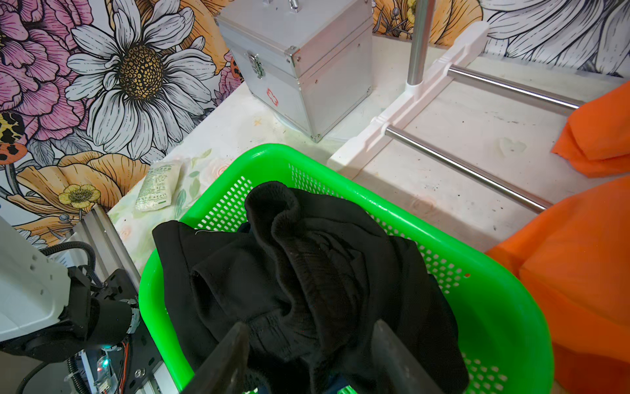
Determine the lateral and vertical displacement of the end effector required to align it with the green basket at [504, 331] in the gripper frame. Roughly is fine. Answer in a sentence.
To line the gripper up with the green basket at [504, 331] in its own frame, it should move 6 inches right and 3 inches down.
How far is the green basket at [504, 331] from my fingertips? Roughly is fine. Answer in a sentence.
The distance separating the green basket at [504, 331] from the fingertips is 8 inches.
